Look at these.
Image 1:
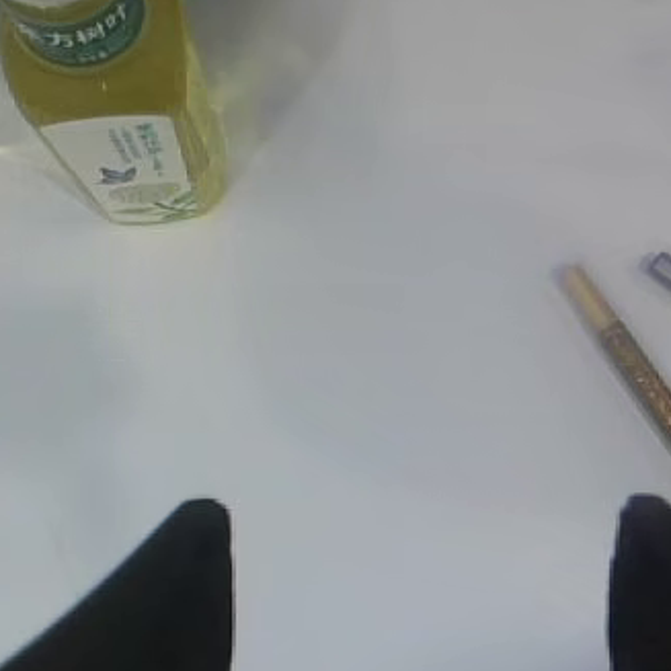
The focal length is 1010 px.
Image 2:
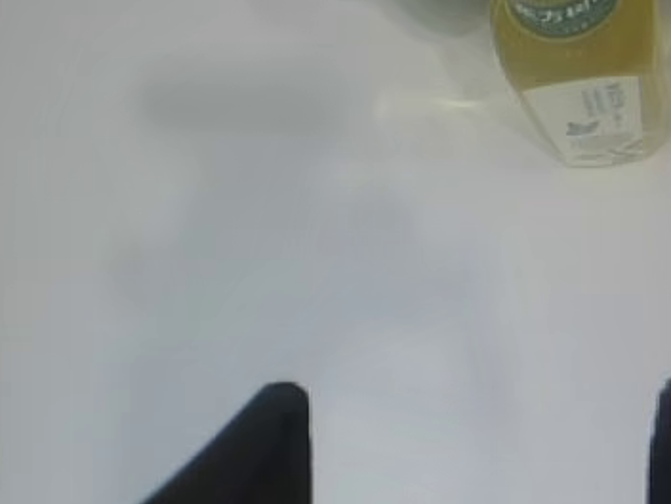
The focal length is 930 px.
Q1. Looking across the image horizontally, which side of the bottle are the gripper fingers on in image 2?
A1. left

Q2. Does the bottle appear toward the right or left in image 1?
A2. left

